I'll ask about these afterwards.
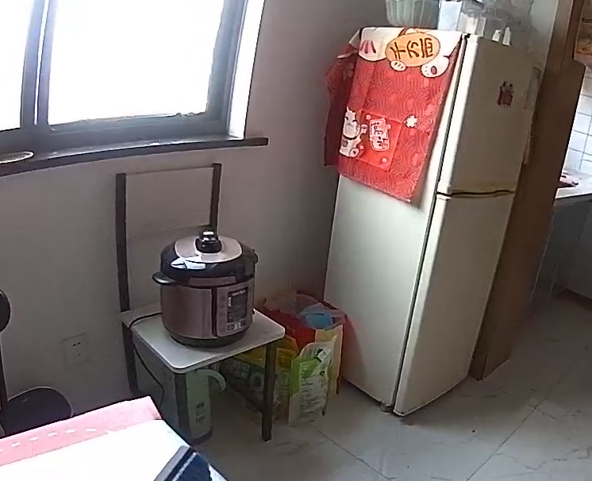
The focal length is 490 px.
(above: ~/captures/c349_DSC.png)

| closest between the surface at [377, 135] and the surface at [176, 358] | the surface at [176, 358] |
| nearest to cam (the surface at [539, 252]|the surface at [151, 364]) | the surface at [151, 364] |
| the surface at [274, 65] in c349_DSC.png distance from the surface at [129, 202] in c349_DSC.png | 0.65 metres |
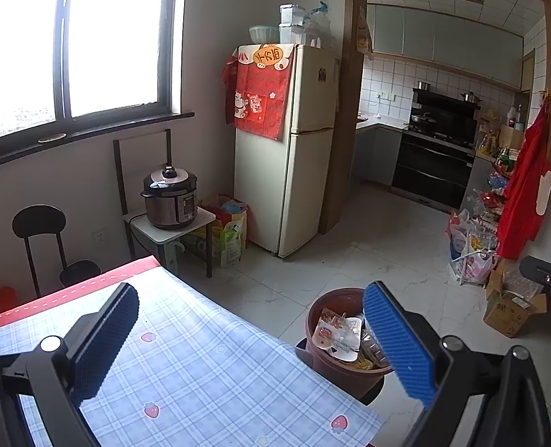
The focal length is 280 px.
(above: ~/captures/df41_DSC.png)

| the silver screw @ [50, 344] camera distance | 0.06 metres |
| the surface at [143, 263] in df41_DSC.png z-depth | 0.65 metres |
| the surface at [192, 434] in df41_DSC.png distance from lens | 0.32 metres |
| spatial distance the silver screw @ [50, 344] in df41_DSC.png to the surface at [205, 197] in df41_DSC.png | 1.94 metres |
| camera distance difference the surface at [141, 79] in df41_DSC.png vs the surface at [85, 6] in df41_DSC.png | 0.52 metres |
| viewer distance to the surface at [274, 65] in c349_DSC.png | 1.61 metres |
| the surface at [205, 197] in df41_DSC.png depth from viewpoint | 1.94 metres |
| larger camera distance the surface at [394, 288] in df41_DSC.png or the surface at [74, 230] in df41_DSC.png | the surface at [394, 288] in df41_DSC.png |
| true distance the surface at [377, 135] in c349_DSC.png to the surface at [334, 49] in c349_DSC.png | 0.42 metres |
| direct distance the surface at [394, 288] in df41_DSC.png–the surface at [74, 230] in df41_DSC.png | 1.96 metres |
